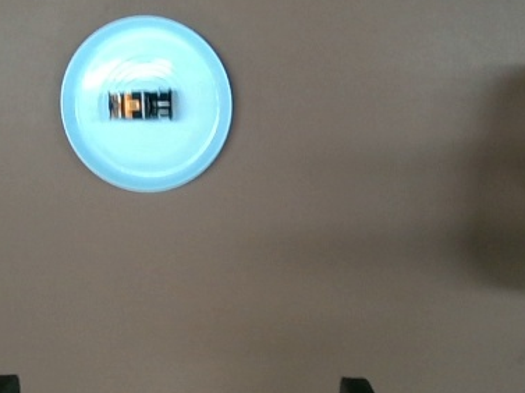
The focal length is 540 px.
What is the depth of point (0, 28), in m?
0.589
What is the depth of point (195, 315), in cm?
64.2
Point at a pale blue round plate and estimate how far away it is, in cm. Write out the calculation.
Position in the image: (144, 53)
Edge pixels: (107, 26), (185, 181)
Size in pixels = sqrt((185 - 107)^2 + (181 - 26)^2) = 174 px
Physical size: about 18.6 cm
Depth = focal length * physical size / size in pixels = 540 * 18.6 / 174 = 57.7 cm
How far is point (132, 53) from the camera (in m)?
0.582
